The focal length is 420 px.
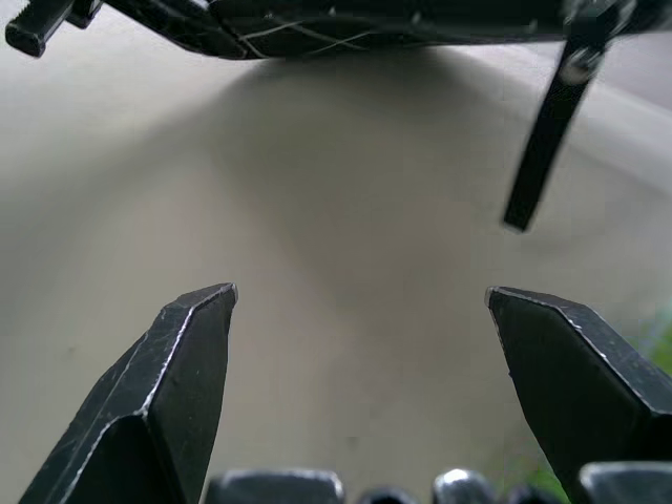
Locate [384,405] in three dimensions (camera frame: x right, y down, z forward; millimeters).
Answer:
(14, 41, 111)

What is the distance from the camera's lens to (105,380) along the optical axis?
0.062 meters

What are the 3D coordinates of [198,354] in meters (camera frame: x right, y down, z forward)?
(-0.024, 0.018, 0.074)

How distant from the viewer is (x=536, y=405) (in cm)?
8.0

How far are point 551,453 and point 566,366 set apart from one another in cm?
1.7

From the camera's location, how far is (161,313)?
0.249ft

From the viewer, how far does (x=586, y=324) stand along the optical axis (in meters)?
0.072

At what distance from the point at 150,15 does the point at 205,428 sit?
0.212 m

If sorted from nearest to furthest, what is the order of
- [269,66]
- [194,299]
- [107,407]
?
1. [107,407]
2. [194,299]
3. [269,66]

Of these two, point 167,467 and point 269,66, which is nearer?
point 167,467

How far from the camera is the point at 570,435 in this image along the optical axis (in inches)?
2.76

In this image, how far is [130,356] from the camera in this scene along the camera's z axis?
0.213 ft

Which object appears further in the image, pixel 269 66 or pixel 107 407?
pixel 269 66

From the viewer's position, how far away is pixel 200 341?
75 millimetres

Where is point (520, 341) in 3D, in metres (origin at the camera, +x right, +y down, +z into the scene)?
(0.040, 0.019, 0.087)

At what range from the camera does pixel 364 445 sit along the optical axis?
0.106 metres

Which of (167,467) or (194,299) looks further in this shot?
(194,299)

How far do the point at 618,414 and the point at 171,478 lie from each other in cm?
6.7

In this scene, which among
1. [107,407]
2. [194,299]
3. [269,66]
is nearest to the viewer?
[107,407]

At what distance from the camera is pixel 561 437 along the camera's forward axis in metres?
0.072

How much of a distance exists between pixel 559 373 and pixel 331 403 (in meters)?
0.061
